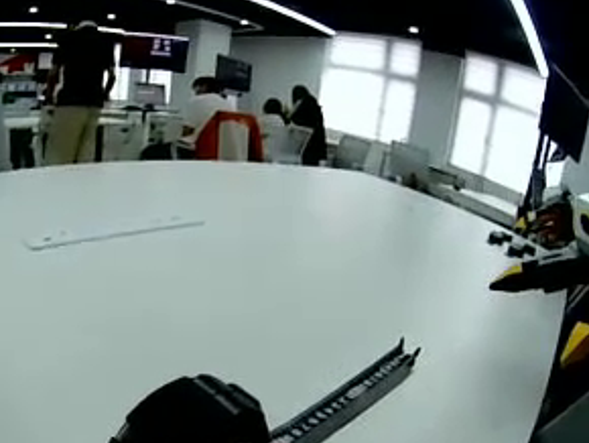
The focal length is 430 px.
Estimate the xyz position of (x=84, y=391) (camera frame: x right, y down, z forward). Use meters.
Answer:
(-0.151, 0.120, 0.267)

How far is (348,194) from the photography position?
133.0 cm

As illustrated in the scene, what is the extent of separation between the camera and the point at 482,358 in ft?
1.537

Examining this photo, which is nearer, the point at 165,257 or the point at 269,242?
the point at 165,257

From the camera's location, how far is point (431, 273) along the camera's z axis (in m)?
0.740

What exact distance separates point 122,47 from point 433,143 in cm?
416.5

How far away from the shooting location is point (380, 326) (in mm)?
484

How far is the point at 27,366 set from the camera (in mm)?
274

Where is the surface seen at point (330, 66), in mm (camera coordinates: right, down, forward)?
(686, -2572, 6827)

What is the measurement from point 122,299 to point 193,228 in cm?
28.1

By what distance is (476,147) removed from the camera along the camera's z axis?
18.096ft

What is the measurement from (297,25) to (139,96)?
11.080 ft

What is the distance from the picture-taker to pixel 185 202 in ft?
2.735

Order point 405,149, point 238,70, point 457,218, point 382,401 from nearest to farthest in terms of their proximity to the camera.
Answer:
point 382,401 → point 457,218 → point 405,149 → point 238,70

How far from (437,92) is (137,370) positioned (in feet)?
20.697

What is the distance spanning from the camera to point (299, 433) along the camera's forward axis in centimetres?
27.0

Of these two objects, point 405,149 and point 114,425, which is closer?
point 114,425

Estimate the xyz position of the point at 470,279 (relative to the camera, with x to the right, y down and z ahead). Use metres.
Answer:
(0.339, 0.089, 0.776)

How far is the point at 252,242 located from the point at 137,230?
0.585ft

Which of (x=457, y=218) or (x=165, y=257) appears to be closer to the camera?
(x=165, y=257)

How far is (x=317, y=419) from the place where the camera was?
0.289 metres

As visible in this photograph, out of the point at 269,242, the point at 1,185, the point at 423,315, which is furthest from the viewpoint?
the point at 1,185

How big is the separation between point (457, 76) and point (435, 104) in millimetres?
564
